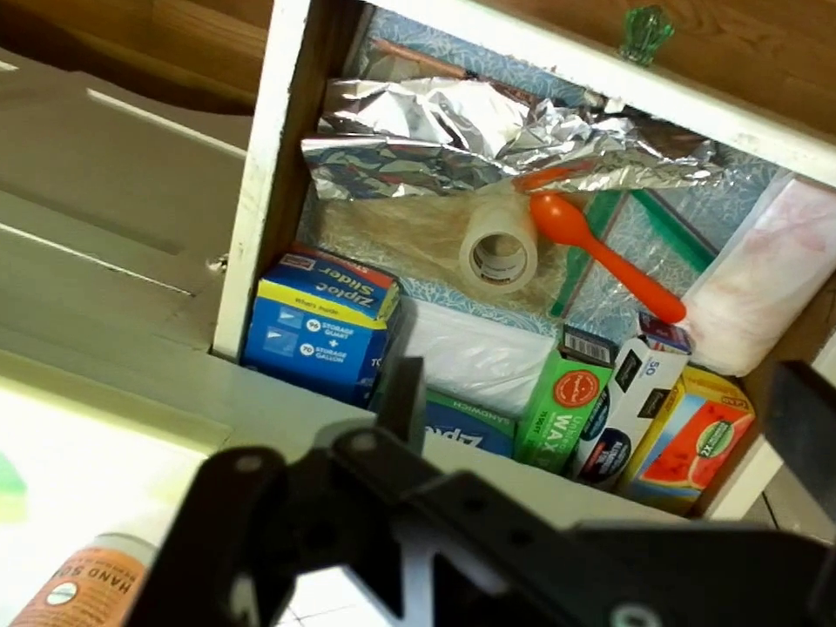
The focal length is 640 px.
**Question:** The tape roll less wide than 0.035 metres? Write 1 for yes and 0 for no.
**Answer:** 0

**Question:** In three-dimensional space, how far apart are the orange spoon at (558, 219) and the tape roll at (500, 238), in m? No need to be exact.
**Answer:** 0.05 metres.

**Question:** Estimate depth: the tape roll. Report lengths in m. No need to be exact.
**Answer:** 0.49 metres.

